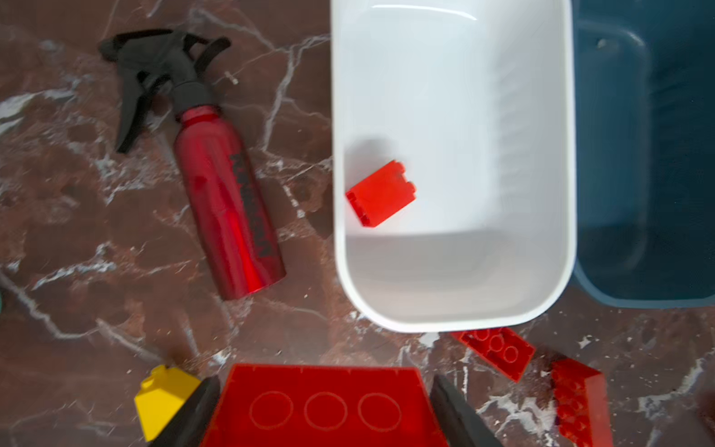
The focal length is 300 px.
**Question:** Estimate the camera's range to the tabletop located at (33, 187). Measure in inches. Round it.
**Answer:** around 8 in

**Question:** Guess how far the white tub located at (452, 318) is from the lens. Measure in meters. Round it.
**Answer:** around 0.21 m

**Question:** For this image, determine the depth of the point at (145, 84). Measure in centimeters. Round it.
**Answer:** around 20 cm

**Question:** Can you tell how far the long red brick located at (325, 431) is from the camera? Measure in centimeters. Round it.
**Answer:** around 8 cm

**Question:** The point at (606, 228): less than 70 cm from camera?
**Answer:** yes

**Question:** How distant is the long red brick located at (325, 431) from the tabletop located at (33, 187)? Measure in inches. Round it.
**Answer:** around 10 in

